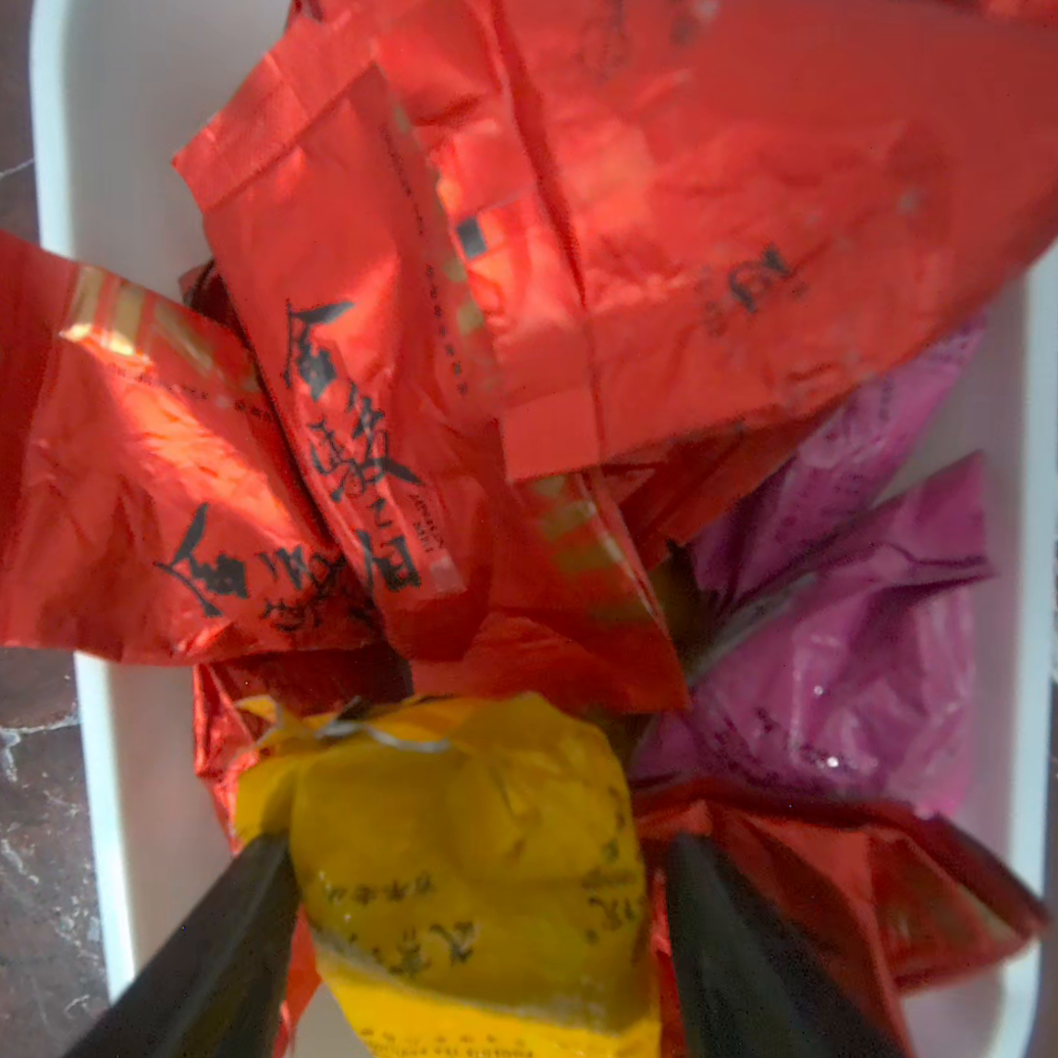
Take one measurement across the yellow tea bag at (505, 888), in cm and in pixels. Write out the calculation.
Physical size ≈ 4.6 cm
Opposite edges: (301, 900), (647, 881)
Size in pixels = √((647 − 301)² + (900 − 881)²) = 347 px
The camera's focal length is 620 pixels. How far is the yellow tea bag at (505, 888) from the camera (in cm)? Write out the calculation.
Distance from the camera = focal length × physical size / size in pixels = 620 × 4.6 / 347 = 8.2 cm
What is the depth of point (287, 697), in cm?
12.4
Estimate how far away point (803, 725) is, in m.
0.086
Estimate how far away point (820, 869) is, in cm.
8.2
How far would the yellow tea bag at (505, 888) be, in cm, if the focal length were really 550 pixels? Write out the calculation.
Distance from the camera = focal length × physical size / size in pixels = 550 × 4.6 / 347 = 7.3 cm
